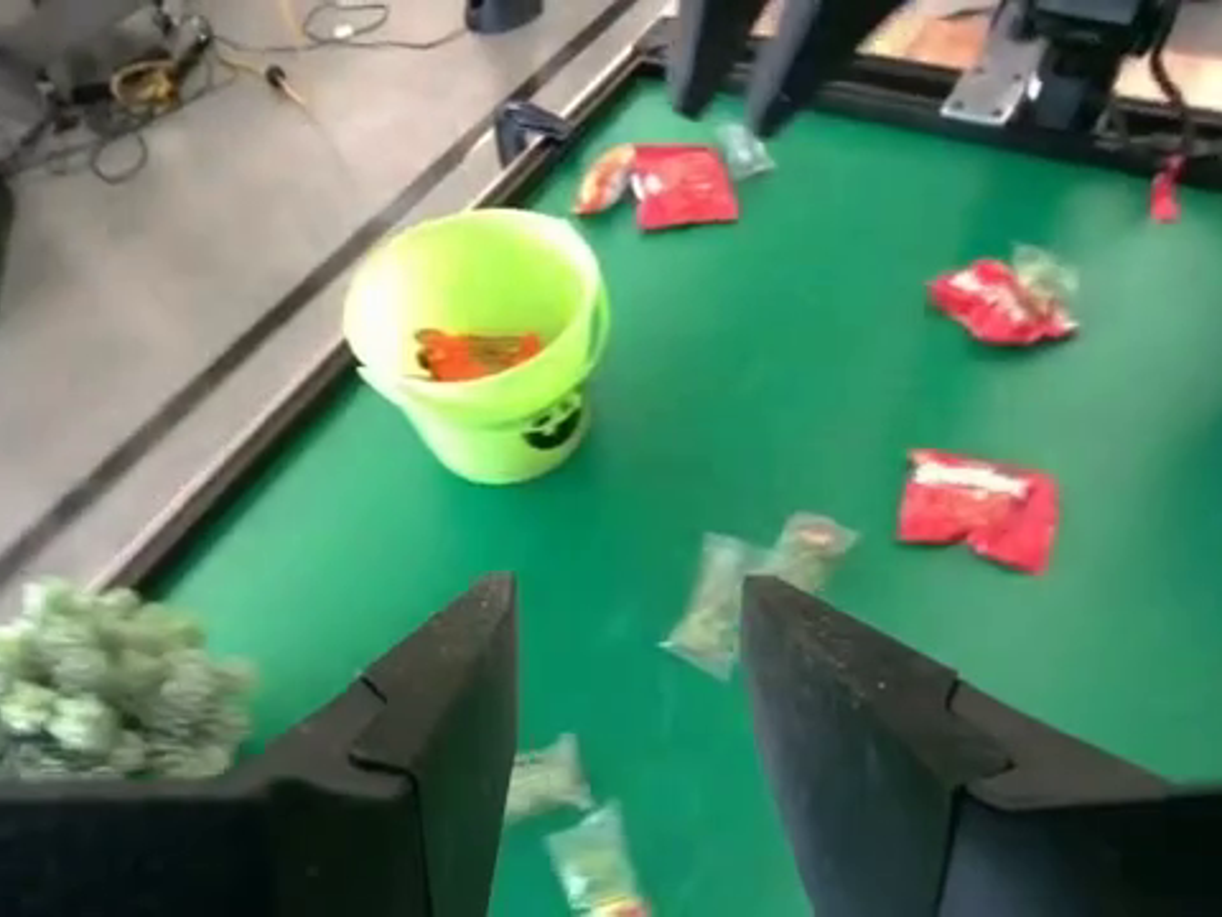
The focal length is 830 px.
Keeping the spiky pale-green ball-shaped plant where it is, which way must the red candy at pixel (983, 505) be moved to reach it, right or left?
left
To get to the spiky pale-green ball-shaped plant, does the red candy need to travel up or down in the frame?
down
